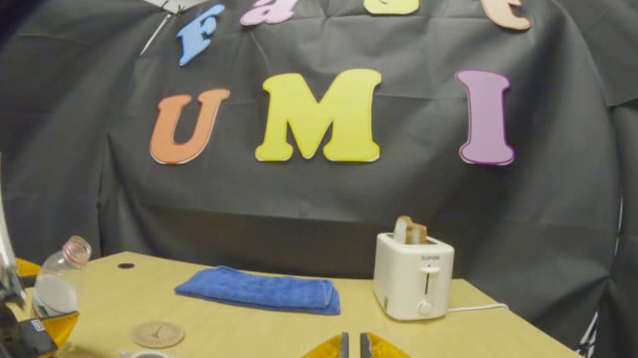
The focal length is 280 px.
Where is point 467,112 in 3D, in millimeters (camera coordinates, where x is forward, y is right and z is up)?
(630, 362, 208)

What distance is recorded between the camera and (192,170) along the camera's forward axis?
813 mm

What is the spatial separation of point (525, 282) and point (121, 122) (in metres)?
1.43

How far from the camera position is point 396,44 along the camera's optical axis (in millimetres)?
721

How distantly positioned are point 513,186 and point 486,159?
106 millimetres

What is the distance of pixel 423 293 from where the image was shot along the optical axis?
16.83 inches

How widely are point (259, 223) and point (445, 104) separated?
23.36 inches

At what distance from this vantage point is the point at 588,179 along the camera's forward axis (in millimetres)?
512

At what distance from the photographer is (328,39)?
77.7 cm

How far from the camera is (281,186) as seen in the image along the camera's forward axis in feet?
2.42

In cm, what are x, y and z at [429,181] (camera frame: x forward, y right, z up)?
(65.0, 26.5, 0.2)

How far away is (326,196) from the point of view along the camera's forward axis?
0.70 m

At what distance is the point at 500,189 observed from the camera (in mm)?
607

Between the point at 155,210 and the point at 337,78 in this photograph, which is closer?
the point at 337,78

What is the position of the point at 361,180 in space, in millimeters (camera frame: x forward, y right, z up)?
(690, 104, -1)

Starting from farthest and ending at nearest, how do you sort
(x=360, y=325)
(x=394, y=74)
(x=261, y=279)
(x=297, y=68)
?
(x=297, y=68) → (x=394, y=74) → (x=261, y=279) → (x=360, y=325)

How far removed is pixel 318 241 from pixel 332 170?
205mm

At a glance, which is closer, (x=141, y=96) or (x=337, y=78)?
(x=337, y=78)

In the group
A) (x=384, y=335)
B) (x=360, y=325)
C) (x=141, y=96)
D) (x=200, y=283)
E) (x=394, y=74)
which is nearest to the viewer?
(x=384, y=335)

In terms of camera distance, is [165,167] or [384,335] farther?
[165,167]

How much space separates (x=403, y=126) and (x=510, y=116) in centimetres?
29.0

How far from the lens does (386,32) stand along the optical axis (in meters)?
0.74

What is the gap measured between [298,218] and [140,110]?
76.9cm
